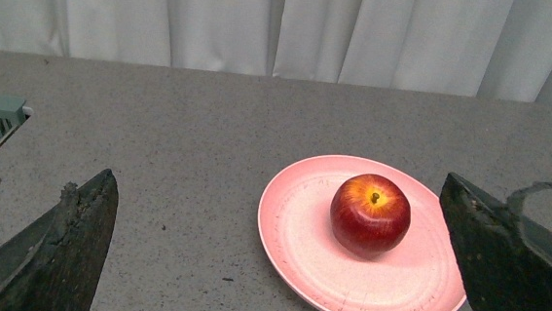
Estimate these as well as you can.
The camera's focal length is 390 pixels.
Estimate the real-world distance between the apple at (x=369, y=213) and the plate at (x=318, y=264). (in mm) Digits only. 77
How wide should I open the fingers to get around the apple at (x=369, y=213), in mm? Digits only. 84
